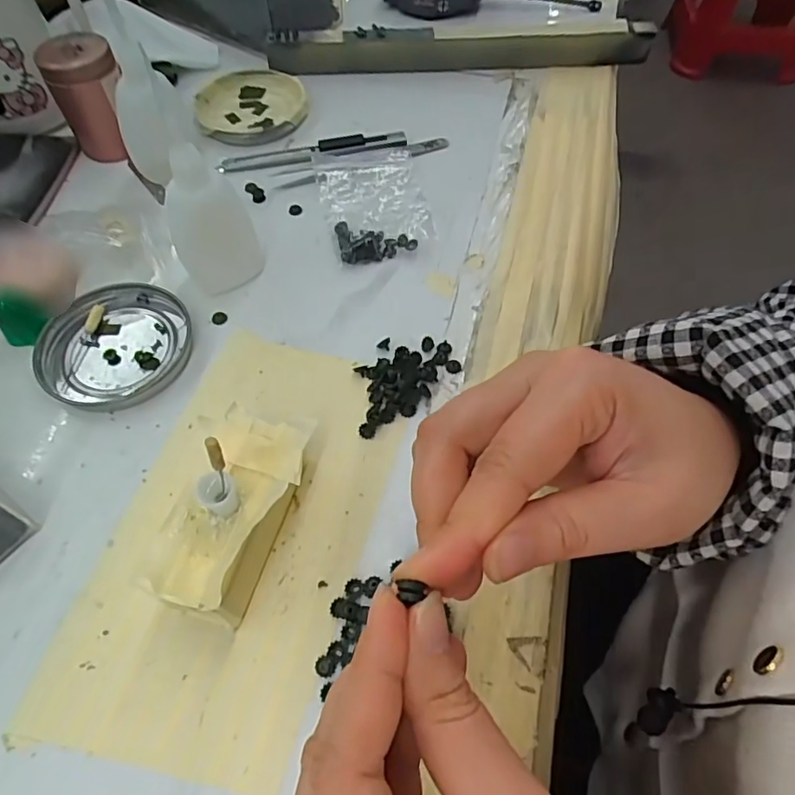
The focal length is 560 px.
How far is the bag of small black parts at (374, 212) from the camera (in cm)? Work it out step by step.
Endpoints: (359, 154), (391, 259)
True size ≈ 7.0 cm
Apparent size = √((391 - 359)² + (259 - 154)²) = 110 px
Depth = focal length × true size / apparent size = 560 × 7.0 / 110 = 35.6 cm
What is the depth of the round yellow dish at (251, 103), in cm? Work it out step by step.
Endpoints: (193, 107), (308, 107)
True size ≈ 8.5 cm
Apparent size = 308 - 193 = 115 px
Depth = focal length × true size / apparent size = 560 × 8.5 / 115 = 41.4 cm
